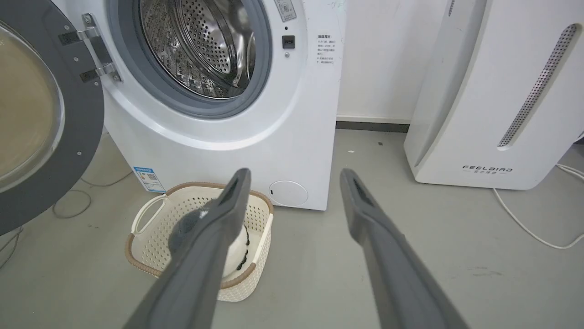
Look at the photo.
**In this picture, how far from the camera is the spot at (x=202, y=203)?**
approx. 63.9 cm

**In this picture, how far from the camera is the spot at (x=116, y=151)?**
approx. 102.1 cm

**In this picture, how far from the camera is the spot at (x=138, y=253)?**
approx. 47.9 cm

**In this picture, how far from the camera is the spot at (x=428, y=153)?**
approx. 69.8 cm

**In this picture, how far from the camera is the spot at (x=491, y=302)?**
approx. 49.1 cm

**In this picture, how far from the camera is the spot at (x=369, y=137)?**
approx. 101.9 cm

